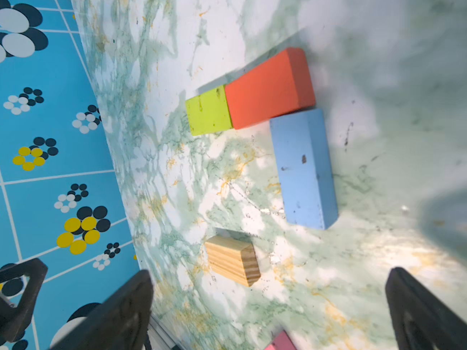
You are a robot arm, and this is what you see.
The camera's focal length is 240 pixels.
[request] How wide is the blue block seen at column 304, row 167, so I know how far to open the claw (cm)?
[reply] 3.0cm
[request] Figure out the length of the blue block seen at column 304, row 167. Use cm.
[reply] 5.8cm
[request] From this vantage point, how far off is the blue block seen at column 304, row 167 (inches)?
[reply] 5.0in
